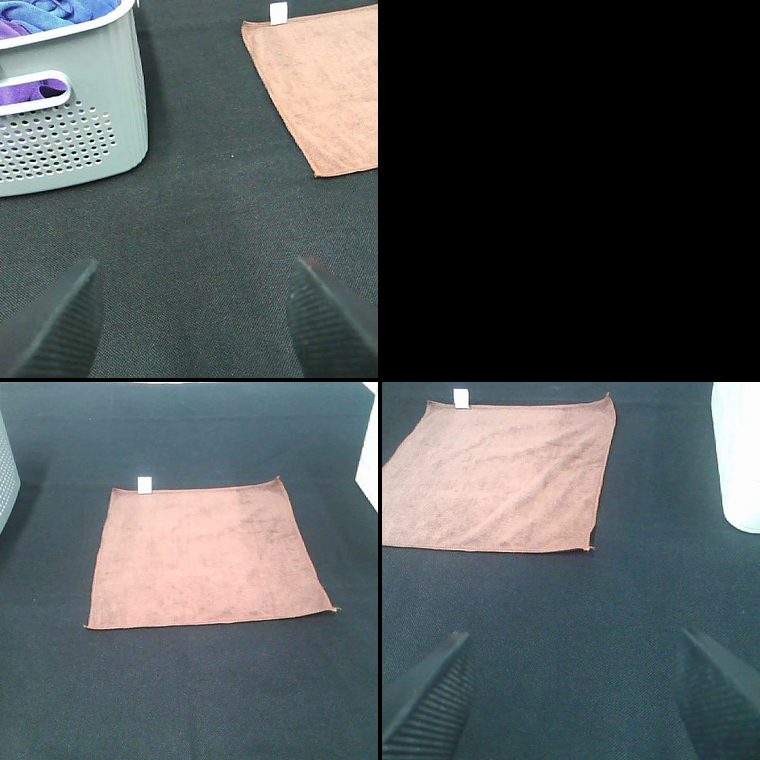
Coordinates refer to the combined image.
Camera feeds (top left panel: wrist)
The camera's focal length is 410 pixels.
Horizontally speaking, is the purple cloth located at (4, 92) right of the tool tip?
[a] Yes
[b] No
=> [b] No
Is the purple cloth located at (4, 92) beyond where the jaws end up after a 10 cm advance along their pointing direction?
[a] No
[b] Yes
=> [b] Yes
